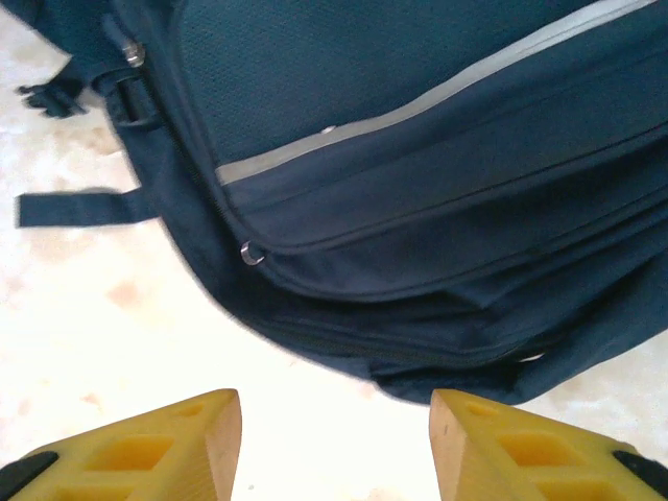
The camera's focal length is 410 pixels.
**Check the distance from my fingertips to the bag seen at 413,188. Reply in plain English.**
Measured at the fingertips, my distance to the bag is 11.1 centimeters.

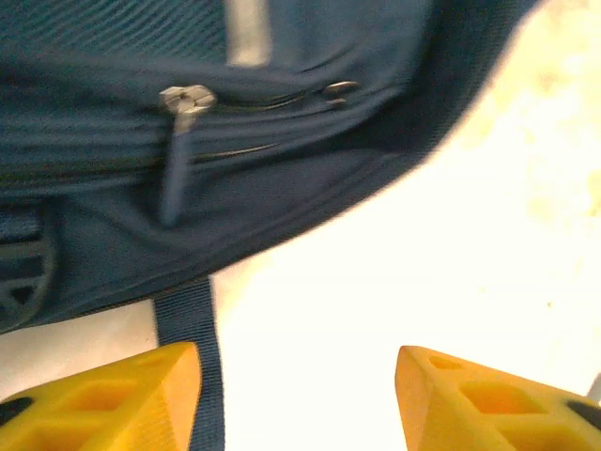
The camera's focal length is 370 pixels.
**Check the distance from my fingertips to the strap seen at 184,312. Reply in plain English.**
Measured at the fingertips, my distance to the strap seen at 184,312 is 7.2 centimeters.

